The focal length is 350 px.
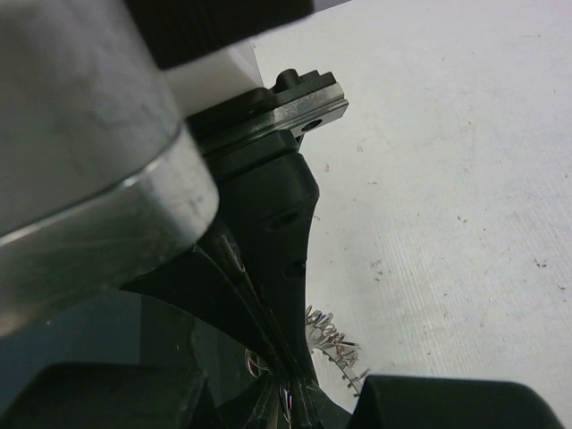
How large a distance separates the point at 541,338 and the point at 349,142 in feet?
0.888

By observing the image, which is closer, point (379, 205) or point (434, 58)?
point (379, 205)

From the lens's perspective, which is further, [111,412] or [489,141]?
[489,141]

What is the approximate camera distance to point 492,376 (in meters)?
0.295

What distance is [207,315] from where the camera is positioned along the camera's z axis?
0.104 meters

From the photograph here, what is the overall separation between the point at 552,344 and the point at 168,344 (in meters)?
0.365

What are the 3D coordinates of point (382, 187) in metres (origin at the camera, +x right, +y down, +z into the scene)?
(0.110, -0.029, 0.391)

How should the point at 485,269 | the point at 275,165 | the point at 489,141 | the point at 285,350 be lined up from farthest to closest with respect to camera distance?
the point at 489,141
the point at 485,269
the point at 285,350
the point at 275,165

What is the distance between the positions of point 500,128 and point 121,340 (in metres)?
0.484

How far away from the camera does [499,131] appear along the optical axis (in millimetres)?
379

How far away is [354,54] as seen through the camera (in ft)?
1.568

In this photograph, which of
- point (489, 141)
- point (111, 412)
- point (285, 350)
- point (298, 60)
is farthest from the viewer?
point (298, 60)

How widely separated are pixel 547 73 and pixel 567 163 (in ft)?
0.379

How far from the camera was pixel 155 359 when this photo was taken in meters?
0.378

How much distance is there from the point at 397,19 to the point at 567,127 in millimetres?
257

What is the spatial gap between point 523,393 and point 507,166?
1.266 feet

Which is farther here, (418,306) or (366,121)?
(366,121)

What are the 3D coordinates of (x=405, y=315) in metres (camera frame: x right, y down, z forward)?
(0.115, 0.097, 0.333)

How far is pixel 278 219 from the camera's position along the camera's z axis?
0.083 metres

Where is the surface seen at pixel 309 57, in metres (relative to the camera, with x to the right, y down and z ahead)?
(0.036, -0.221, 0.498)

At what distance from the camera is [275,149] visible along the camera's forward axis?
0.256ft

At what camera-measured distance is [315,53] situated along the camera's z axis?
0.498 m

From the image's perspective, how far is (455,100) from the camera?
40.8cm
